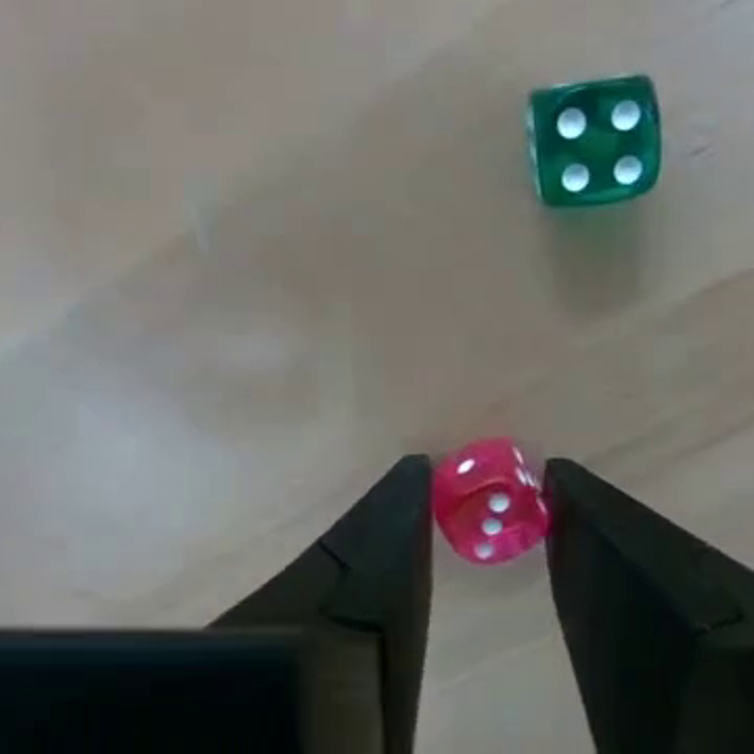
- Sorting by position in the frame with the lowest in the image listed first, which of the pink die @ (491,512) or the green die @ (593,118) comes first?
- The pink die
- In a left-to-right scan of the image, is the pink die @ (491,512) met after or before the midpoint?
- After
